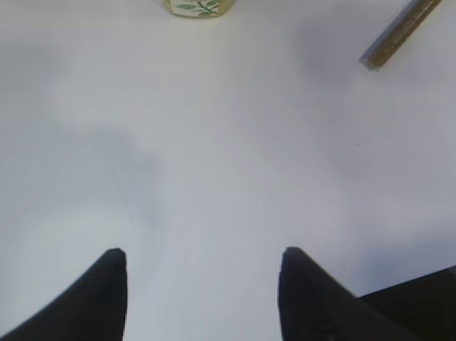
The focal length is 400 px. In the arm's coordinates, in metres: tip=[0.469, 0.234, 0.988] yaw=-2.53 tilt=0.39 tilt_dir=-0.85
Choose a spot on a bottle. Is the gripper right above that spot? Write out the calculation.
Bottle: at (185, 2)
Spot straight below the gripper: (210, 213)
Error right in the picture: about -0.021 m
Error up in the picture: about 0.167 m
Picture right, in the arm's axes = (cos(yaw), sin(yaw)) = (cos(-2.53), sin(-2.53)) = (-0.819, -0.574)
Picture up, in the arm's axes = (-sin(yaw), cos(yaw)) = (0.574, -0.819)
Move = error right * picture right + error up * picture up = -0.021 * (-0.819, -0.574) + 0.167 * (0.574, -0.819) = (0.113, -0.125) m
Goal = tip + move = (0.469, 0.234) + (0.113, -0.125) = (0.582, 0.109) m
Length of the move = sqrt(0.113^2 + (-0.125)^2) = 0.169 m
Lined up (within 0.02 m)? 0.169 >= 0.02, so no
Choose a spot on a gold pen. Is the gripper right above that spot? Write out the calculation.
Gold pen: at (408, 27)
Spot straight below the gripper: (210, 213)
Error right in the picture: about 0.160 m
Error up in the picture: about 0.155 m
Picture right, in the arm's axes = (cos(yaw), sin(yaw)) = (cos(-2.53), sin(-2.53)) = (-0.819, -0.574)
Picture up, in the arm's axes = (-sin(yaw), cos(yaw)) = (0.574, -0.819)
Move = error right * picture right + error up * picture up = 0.160 * (-0.819, -0.574) + 0.155 * (0.574, -0.819) = (-0.042, -0.219) m
Goal = tip + move = (0.469, 0.234) + (-0.042, -0.219) = (0.427, 0.015) m
Length of the move = sqrt((-0.042)^2 + (-0.219)^2) = 0.223 m
Lined up (within 0.02 m)? 0.223 >= 0.02, so no
